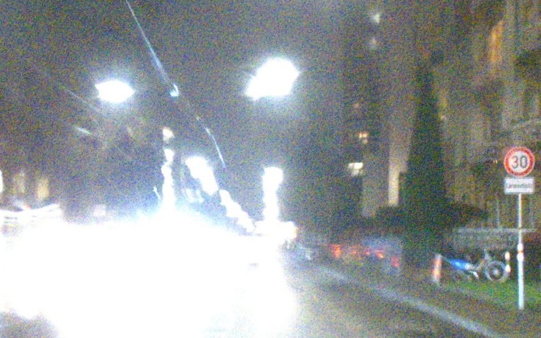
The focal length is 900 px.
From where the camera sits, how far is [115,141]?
52.8m

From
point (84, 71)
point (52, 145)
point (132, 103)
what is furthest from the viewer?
point (132, 103)

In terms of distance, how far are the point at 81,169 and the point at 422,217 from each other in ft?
68.1

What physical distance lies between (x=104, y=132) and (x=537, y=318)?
40425 mm

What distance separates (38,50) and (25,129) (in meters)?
6.53

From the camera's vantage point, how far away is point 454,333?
19.6m

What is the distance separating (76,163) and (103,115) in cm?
795

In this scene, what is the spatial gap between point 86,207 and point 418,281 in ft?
92.2

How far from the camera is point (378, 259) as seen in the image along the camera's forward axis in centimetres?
3909

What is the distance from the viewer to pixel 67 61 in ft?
110

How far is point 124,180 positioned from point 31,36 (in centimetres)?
3822

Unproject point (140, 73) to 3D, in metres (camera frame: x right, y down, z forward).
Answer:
(-5.69, -3.99, 39.47)

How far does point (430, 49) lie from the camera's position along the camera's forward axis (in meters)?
60.6

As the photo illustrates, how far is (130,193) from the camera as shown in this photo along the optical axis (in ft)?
239

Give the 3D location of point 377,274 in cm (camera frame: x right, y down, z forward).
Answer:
(461, 437, 3904)

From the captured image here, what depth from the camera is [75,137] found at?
47.0m

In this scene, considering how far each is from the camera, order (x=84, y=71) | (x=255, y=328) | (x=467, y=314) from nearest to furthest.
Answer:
(x=255, y=328), (x=467, y=314), (x=84, y=71)

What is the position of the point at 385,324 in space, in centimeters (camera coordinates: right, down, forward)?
(218, 283, 1726)

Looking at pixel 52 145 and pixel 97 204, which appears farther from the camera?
pixel 97 204

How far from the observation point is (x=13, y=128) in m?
36.9

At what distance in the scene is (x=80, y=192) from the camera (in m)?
55.4

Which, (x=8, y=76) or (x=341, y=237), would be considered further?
(x=341, y=237)

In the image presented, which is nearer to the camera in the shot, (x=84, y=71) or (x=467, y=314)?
(x=467, y=314)
